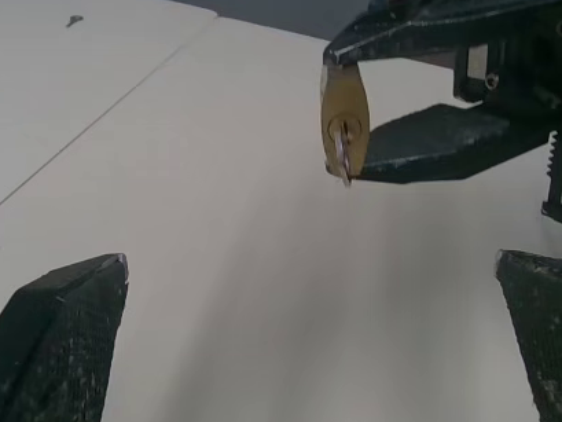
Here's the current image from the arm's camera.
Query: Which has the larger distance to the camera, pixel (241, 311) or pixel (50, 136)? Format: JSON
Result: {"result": "pixel (50, 136)"}
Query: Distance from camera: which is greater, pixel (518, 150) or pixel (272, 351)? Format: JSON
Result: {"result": "pixel (272, 351)"}
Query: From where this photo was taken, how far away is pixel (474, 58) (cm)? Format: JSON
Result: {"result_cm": 15.9}
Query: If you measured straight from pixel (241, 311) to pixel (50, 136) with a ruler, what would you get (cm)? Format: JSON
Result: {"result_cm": 19.6}
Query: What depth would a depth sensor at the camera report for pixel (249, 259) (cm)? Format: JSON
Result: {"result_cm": 30.2}
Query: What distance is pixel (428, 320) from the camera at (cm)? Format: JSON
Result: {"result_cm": 28.3}
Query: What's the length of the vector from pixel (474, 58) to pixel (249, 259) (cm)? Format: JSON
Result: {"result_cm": 17.6}
